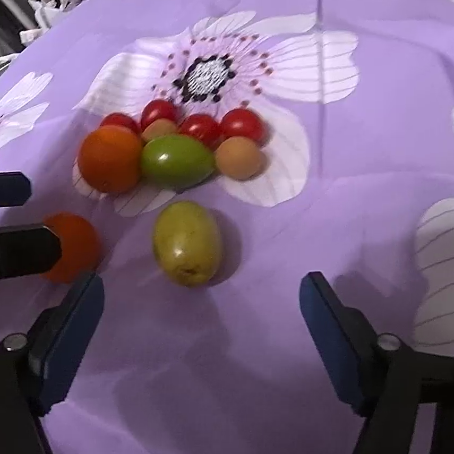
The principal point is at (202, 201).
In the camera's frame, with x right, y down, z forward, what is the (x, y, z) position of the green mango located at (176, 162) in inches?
-0.7, -0.7, 7.5
